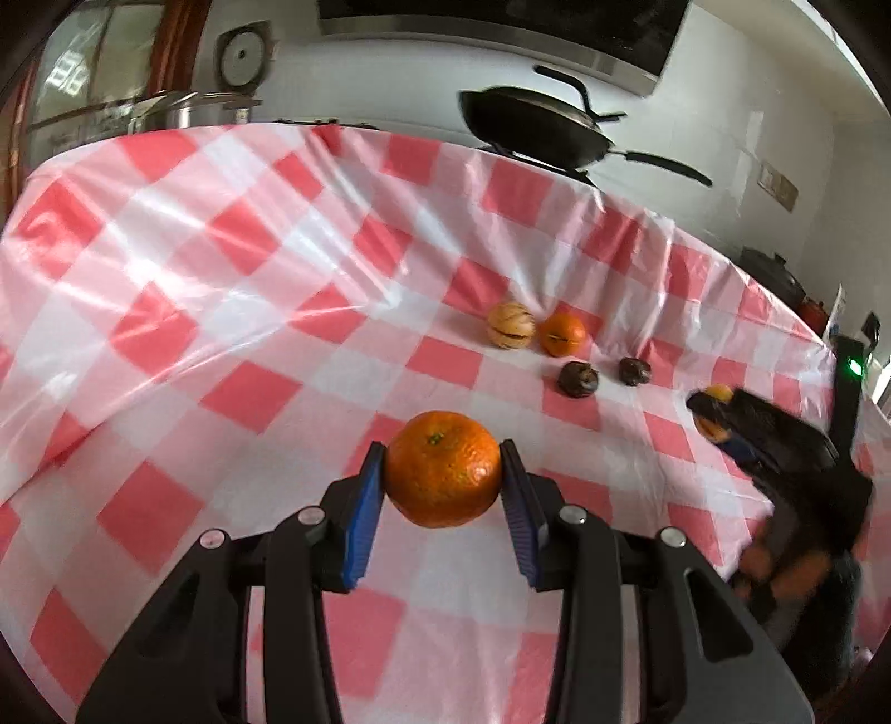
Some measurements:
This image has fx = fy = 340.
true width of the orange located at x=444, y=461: 1.5 inches
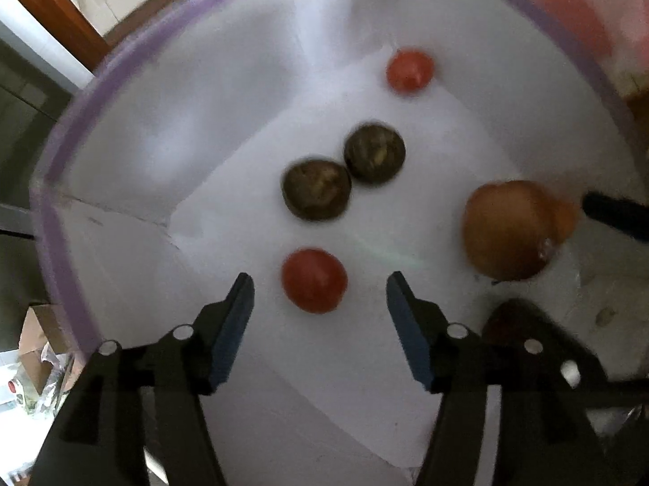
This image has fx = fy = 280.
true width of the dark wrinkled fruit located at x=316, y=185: 1.7 inches
